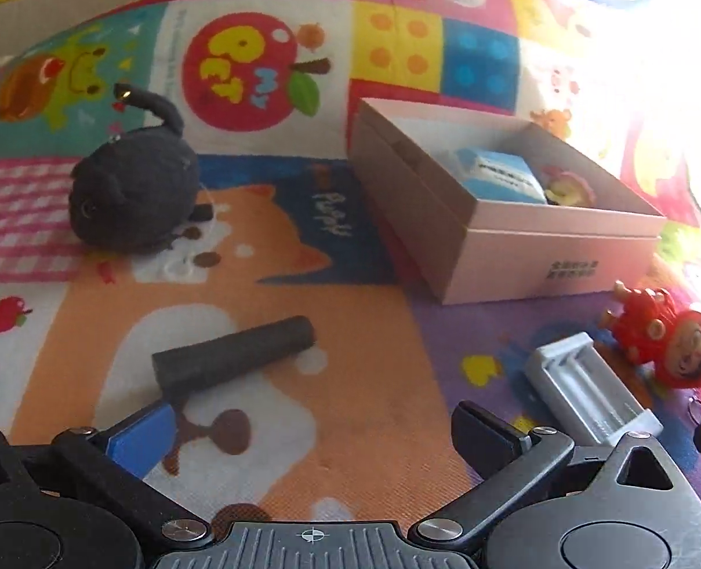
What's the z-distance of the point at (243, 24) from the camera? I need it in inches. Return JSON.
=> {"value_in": 14.8}
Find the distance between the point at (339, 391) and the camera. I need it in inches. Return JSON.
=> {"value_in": 7.7}
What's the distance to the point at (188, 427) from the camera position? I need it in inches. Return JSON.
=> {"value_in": 6.5}
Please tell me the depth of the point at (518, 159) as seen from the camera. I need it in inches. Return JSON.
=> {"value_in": 14.5}
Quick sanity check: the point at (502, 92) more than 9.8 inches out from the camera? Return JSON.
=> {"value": true}
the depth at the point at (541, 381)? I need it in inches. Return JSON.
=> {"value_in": 8.0}
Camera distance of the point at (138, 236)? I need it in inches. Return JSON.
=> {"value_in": 9.1}
